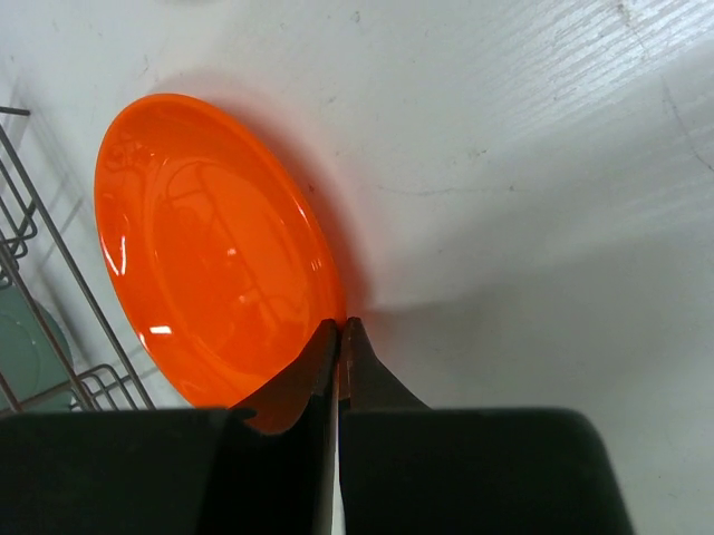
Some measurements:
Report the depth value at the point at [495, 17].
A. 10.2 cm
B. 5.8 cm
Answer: A. 10.2 cm
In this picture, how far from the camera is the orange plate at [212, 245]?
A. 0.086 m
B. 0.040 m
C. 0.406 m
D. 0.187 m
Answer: D. 0.187 m
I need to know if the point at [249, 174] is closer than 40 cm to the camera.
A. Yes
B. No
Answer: A. Yes
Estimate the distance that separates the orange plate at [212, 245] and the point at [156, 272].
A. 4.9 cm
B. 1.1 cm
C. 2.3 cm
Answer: A. 4.9 cm
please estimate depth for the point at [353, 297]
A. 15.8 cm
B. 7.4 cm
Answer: A. 15.8 cm
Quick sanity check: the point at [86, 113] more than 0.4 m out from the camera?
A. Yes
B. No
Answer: B. No
